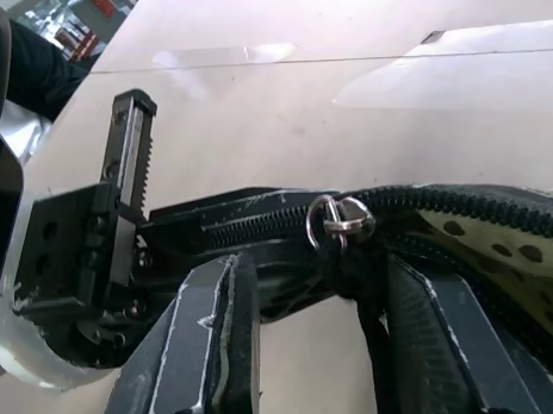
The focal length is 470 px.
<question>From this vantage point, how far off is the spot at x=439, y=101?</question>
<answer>about 22.9 centimeters</answer>
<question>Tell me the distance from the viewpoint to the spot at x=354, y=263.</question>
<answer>about 9.3 centimeters</answer>
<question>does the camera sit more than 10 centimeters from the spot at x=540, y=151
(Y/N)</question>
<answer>Y</answer>
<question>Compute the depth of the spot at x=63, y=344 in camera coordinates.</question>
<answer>about 12.6 centimeters</answer>
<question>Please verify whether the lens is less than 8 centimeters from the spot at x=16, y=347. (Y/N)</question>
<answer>N</answer>
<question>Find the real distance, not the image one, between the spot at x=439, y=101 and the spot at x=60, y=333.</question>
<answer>about 19.3 centimeters</answer>
